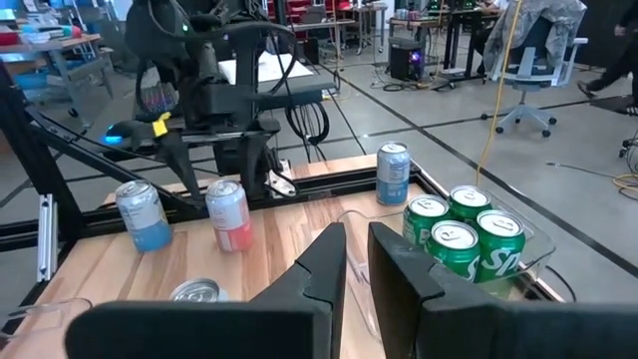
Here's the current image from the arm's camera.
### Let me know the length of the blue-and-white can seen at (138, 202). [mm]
That's around 133 millimetres.

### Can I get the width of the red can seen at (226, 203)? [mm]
64 millimetres wide.

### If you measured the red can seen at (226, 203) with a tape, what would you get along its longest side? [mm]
I'd say 128 millimetres.

